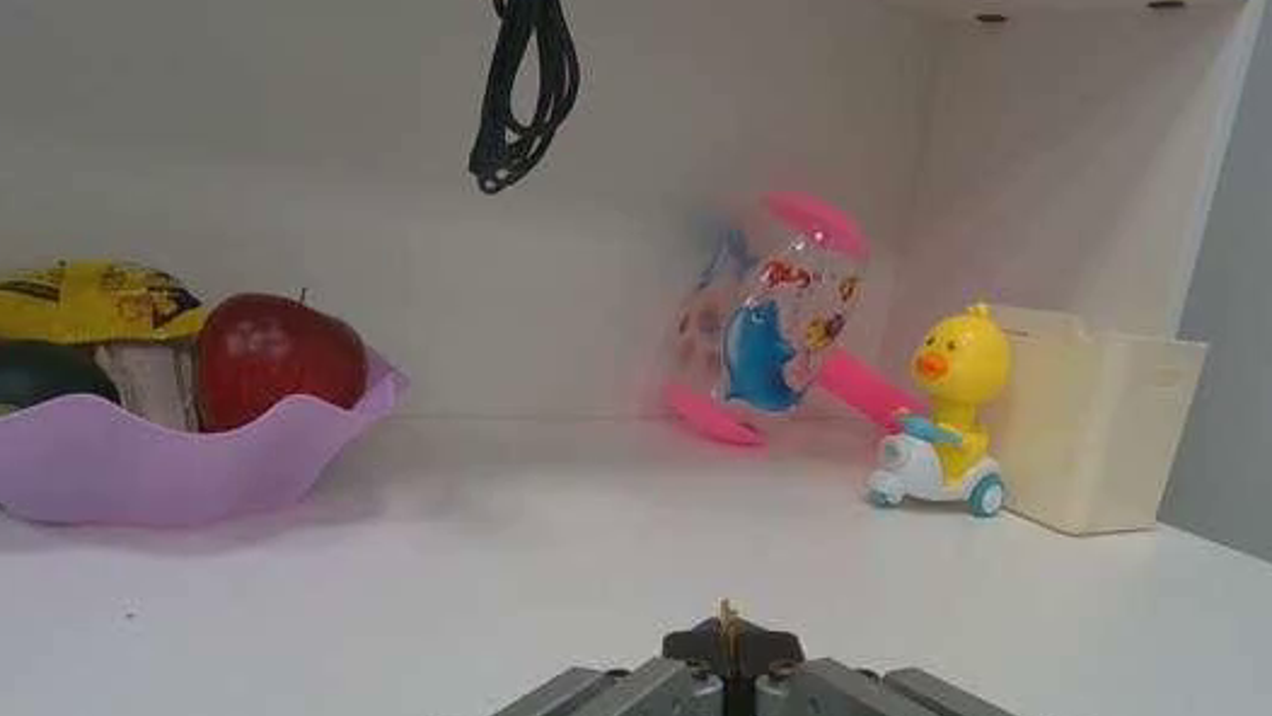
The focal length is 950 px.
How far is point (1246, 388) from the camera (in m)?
0.75
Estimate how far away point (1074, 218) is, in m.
0.67
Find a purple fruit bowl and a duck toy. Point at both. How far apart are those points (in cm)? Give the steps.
Purple fruit bowl: pixel (66, 460), depth ≈ 33.3 cm
Duck toy: pixel (937, 460), depth ≈ 56.5 cm
Difference in the image plane ≈ 37.1 cm
Depth difference = 56.5 − 33.3 = 23.2 cm
Total distance = √(difference in the image plane² + depth difference²) = √(37.1² + 23.2²) = 43.8 cm
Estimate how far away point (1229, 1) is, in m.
0.57
